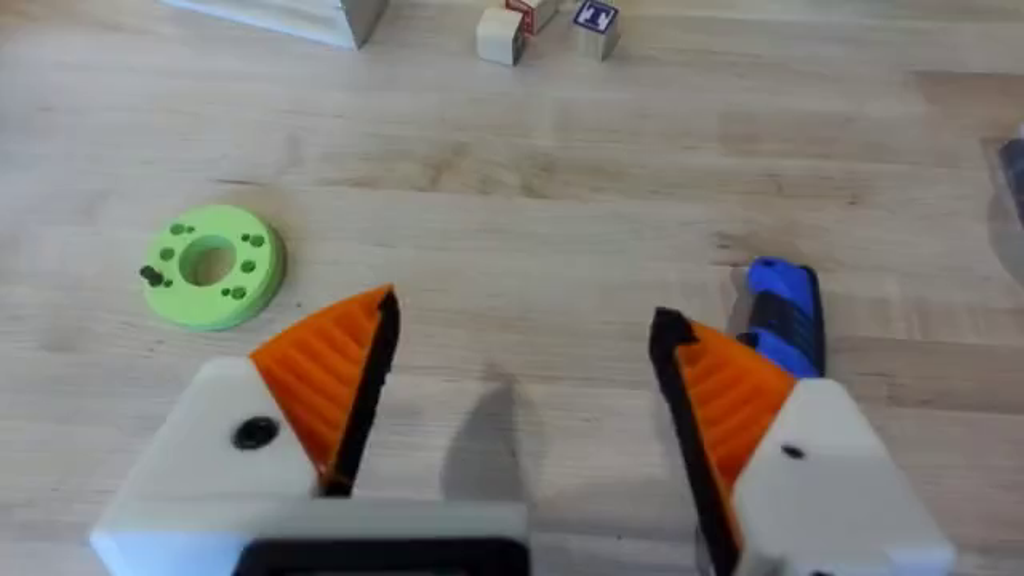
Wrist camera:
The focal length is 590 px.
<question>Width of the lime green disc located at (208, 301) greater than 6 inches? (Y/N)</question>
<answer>N.</answer>
